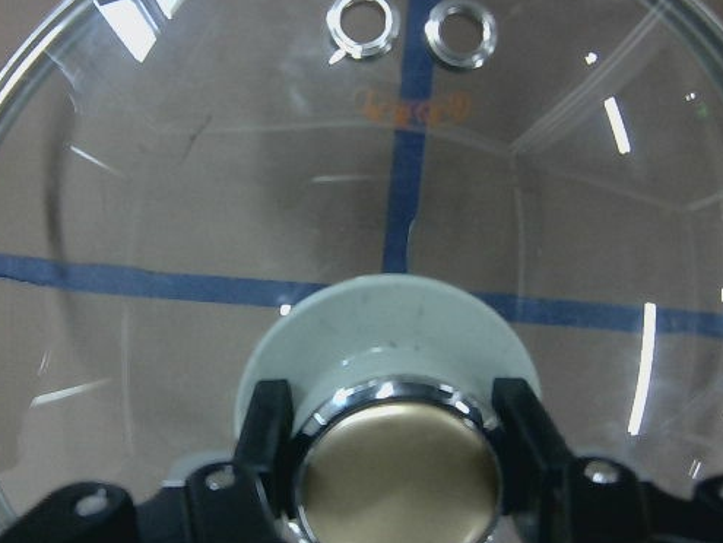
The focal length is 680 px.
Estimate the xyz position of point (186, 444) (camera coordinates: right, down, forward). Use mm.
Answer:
(-66, 65, 256)

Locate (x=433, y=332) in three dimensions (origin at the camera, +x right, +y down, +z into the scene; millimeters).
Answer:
(15, 13, 147)

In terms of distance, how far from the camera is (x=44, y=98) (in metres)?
0.210

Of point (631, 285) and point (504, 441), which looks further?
point (631, 285)

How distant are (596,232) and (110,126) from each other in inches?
6.43

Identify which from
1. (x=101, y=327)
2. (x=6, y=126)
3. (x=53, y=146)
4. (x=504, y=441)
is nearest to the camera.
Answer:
(x=504, y=441)

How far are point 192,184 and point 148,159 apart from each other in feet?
0.052

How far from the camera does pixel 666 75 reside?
0.196 meters

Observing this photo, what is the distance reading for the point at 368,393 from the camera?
4.98 inches

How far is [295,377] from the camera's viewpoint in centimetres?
14.7

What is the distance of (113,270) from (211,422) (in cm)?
6.7

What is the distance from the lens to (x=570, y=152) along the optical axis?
0.722ft

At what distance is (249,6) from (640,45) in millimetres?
111

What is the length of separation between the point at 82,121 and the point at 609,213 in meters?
0.174

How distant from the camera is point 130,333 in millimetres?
240

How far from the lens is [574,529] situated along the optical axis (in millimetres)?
94

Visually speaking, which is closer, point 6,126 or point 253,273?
point 6,126

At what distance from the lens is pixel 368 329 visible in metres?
0.145

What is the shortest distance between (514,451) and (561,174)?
0.122m

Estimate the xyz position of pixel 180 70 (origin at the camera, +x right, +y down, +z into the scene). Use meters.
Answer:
(-0.054, -0.060, 0.202)

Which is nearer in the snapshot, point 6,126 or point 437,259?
point 6,126

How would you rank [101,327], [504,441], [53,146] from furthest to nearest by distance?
[101,327], [53,146], [504,441]

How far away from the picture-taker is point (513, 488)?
126 millimetres
